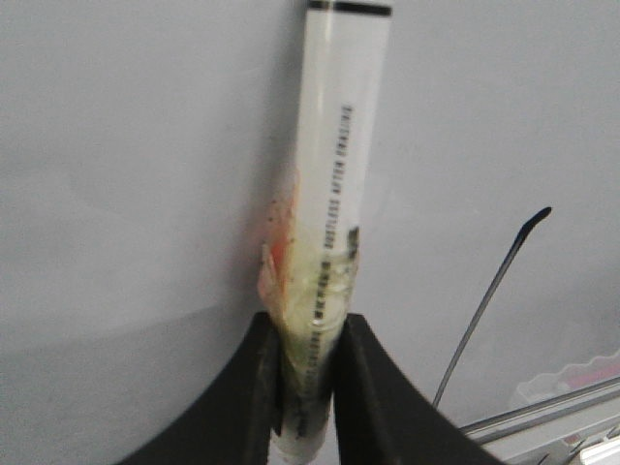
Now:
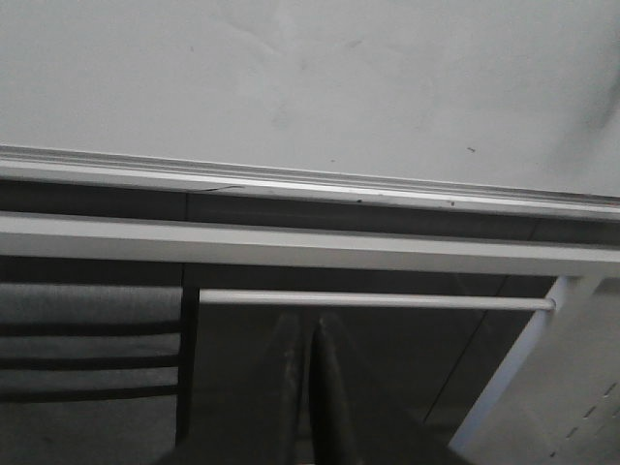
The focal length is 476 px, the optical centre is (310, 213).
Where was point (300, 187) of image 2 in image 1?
out of view
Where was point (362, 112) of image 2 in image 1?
out of view
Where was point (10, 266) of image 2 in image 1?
out of view
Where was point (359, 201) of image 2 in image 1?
out of view
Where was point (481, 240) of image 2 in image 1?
out of view
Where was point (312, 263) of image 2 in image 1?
out of view
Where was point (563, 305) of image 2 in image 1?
out of view
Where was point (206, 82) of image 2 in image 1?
out of view
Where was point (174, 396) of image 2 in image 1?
out of view
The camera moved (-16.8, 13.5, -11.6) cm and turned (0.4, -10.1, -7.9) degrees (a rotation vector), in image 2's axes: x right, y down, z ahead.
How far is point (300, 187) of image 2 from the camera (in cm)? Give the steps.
In image 1: out of view, so can't triangulate
Estimated depth ≈ 28.6 cm
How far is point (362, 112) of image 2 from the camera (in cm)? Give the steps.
In image 1: out of view, so can't triangulate
Estimated depth ≈ 26.7 cm
